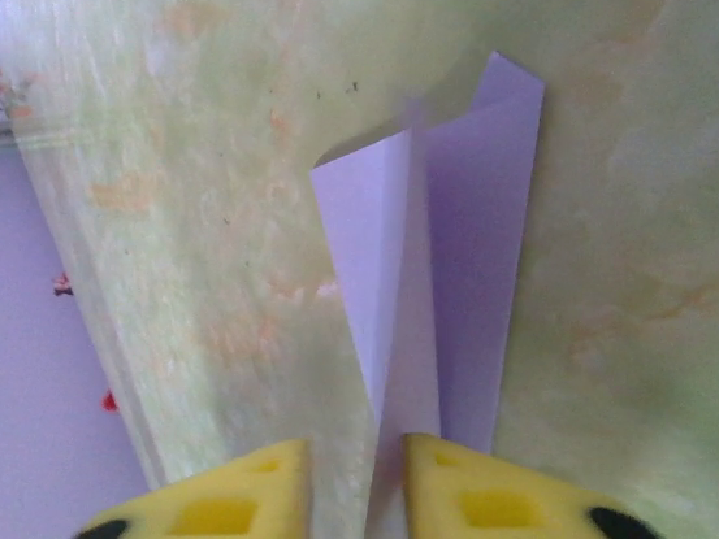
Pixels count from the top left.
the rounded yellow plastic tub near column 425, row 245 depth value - No rounded yellow plastic tub in this image
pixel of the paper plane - column 447, row 274
